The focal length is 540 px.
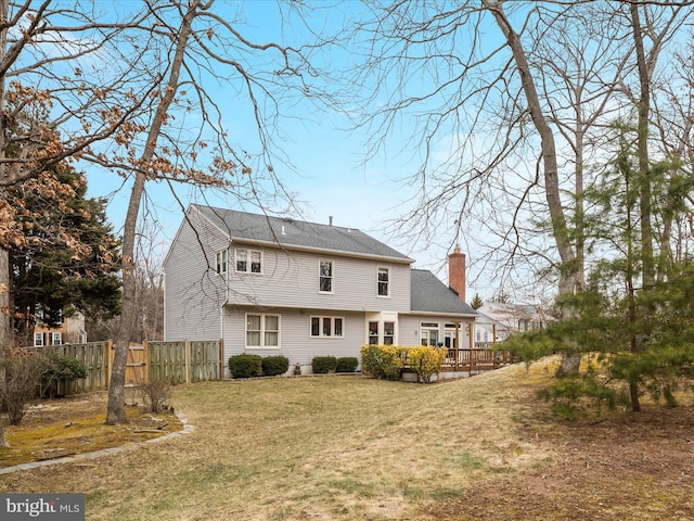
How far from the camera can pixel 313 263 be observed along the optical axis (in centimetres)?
2398

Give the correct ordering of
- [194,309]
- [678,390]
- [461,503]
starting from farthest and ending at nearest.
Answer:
[194,309] → [678,390] → [461,503]

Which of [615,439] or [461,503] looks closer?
[461,503]

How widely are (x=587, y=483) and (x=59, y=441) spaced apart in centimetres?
803

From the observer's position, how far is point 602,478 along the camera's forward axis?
4918 mm

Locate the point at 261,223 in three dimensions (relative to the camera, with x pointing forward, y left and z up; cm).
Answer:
(2484, 390, 171)

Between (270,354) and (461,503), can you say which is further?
(270,354)

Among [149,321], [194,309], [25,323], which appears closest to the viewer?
[25,323]

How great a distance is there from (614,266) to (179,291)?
2196cm

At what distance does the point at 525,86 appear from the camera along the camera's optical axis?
35.0ft

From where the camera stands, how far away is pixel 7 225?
17.8 ft

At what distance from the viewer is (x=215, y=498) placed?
18.0 feet

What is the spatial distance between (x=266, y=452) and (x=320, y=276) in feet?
53.6

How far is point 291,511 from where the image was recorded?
15.1 feet

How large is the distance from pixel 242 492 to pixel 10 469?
3.51 metres

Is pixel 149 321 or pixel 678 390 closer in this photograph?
pixel 678 390

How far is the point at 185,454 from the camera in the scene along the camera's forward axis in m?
8.06

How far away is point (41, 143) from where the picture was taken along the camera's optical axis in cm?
666

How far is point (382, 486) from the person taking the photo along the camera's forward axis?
5.18 m

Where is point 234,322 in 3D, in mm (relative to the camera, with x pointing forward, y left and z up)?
(21969, 4543, -2524)

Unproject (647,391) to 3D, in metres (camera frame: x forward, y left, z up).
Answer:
(7.02, -3.89, -1.69)

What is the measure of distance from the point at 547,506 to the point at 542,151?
821 centimetres

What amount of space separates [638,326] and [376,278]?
19.5 m
